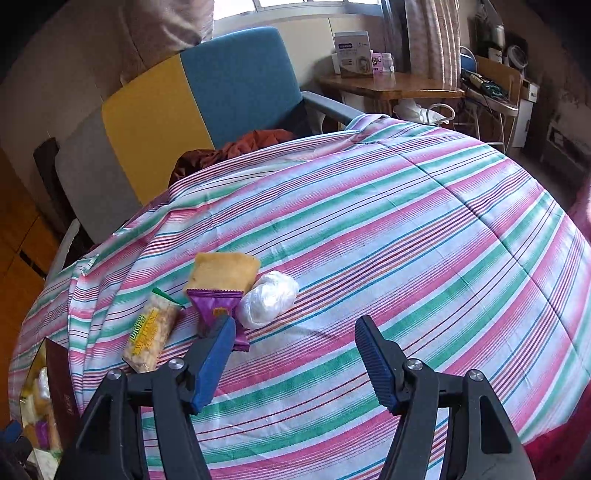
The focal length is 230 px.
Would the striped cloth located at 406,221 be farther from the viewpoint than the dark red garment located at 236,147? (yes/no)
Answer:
No
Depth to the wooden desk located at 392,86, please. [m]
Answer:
Depth: 0.589m.
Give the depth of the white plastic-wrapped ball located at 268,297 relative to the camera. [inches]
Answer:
7.2in.
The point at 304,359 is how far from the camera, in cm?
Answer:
18.4cm, roughly.
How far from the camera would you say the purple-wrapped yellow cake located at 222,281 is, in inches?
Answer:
Roughly 8.4in.
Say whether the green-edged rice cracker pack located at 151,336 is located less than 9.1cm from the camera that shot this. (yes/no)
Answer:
No
